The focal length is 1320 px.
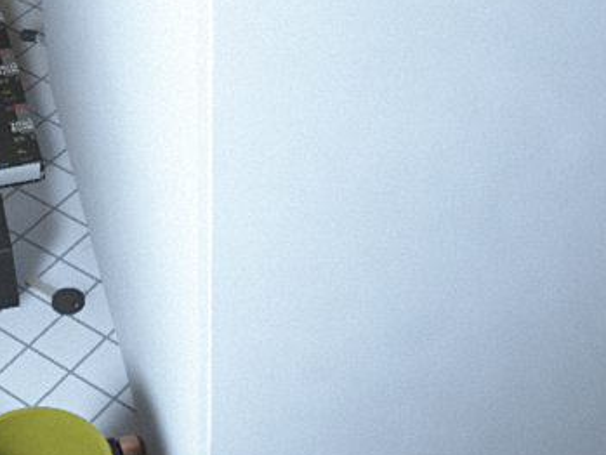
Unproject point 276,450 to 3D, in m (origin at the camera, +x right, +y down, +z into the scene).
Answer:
(-0.011, 0.088, 0.527)

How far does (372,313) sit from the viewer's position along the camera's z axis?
0.48 m

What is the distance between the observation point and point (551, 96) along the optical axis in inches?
17.12

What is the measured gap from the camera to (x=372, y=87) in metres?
0.41

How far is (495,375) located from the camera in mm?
535

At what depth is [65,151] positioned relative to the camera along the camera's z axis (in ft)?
2.88

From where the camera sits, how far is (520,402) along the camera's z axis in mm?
553

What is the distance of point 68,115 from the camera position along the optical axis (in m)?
0.82

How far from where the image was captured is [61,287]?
0.79 meters

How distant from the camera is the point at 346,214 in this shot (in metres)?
0.45
